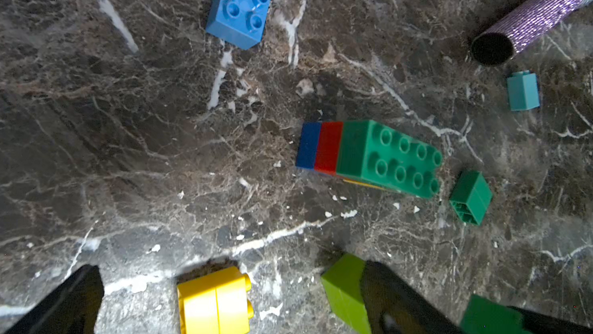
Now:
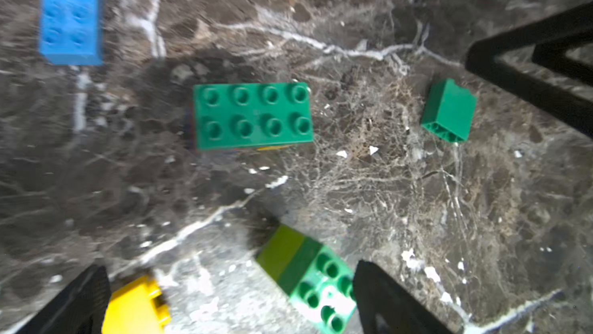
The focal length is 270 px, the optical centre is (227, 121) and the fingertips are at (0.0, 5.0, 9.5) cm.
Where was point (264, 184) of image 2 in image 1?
[340, 212]
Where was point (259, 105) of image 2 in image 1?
[394, 150]
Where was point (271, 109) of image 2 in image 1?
[401, 157]
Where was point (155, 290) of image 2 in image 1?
[249, 285]
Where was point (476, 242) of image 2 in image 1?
[457, 305]
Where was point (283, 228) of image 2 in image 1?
[348, 256]
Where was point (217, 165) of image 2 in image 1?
[311, 183]
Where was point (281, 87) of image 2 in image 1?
[410, 140]
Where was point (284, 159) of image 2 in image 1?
[358, 195]
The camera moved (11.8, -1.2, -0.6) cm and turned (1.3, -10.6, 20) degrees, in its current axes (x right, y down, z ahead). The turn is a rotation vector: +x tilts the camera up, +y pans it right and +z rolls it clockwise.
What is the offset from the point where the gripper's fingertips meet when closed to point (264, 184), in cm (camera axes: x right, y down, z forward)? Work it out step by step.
Match in image 1: (340, 212)
Lens distortion: small
With the camera's turn undone = (340, 212) rotated by (-1.3, 10.6, -20) degrees = (434, 171)
Shift in x = 434 - 264 = 170 px
Pixels from centre = 434 - 227 = 207 px
Depth = (focal length * move right - pixels from centre * move ahead) / shift = (270 * 11.8 - 207 * (-0.6)) / 170 = (3186 - (-124.2)) / 170 = 3310.2 / 170 = 19.5 cm
Right of the camera ≈ 2.7 cm
Down from the camera ≈ 4.2 cm
From the fingertips = (right, down, depth) - fingertips = (2.7, 4.2, 19.5) - (0.0, 5.0, 9.5) = (2.7, -0.8, 10.0) cm
Between the fingers? no
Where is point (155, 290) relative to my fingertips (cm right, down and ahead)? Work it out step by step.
Match in image 1: (249, 285)
Lens distortion: small
With the camera's turn undone = (249, 285) rotated by (-1.3, 10.6, -20) degrees = (361, 275)
Shift in x = 361 - 155 = 206 px
Pixels from centre = 361 - 227 = 134 px
Depth = (focal length * move right - pixels from centre * move ahead) / shift = (270 * 11.8 - 134 * (-0.6)) / 206 = (3186 - (-80.4)) / 206 = 3266.4 / 206 = 15.9 cm
Right of the camera ≈ -4.2 cm
Down from the camera ≈ 9.3 cm
From the fingertips = (right, down, depth) - fingertips = (-4.2, 9.3, 15.9) - (0.0, 5.0, 9.5) = (-4.2, 4.3, 6.4) cm
Between the fingers? no
